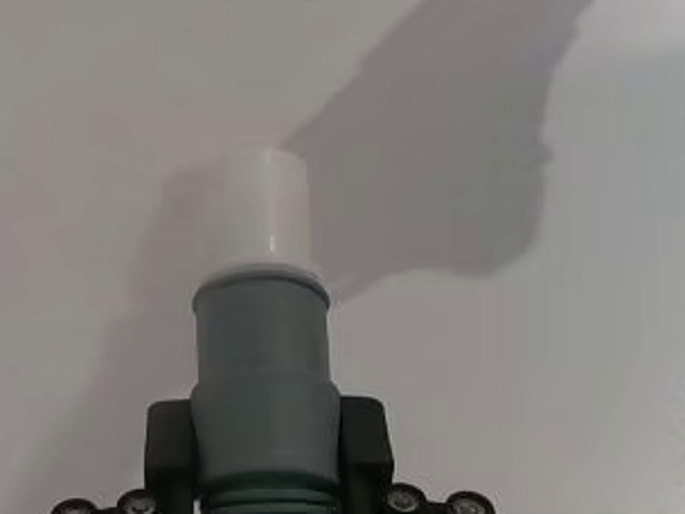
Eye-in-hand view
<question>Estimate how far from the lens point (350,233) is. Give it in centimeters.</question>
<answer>~32.0 centimeters.</answer>
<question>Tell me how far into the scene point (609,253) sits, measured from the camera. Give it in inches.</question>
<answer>~12.4 inches.</answer>
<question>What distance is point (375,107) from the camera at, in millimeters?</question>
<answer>~366 millimeters.</answer>
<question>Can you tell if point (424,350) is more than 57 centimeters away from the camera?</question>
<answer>No.</answer>
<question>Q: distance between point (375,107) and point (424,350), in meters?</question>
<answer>~0.120 meters.</answer>
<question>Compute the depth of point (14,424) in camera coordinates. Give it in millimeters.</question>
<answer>~266 millimeters.</answer>
